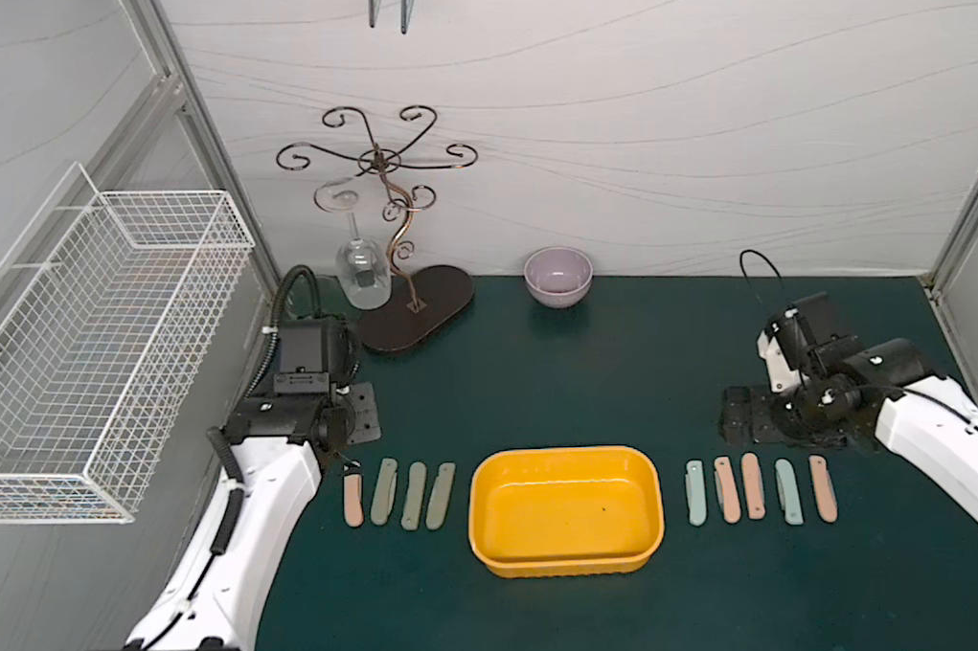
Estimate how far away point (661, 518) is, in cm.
88.5
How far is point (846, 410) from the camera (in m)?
0.594
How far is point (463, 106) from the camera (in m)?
1.015
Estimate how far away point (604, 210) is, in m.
1.164
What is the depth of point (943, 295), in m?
1.278
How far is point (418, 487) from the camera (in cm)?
98.1
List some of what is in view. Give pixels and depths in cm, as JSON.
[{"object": "mint folding knife", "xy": [790, 502], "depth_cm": 96.5}, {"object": "pink folding knife inner", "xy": [729, 493], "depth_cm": 96.9}, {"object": "pink folding knife", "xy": [755, 492], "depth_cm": 97.3}, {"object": "lilac ceramic bowl", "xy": [557, 277], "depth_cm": 120.5}, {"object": "clear wine glass", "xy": [366, 278], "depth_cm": 94.6}, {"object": "bronze scroll cup stand", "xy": [427, 304], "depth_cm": 118.1}]
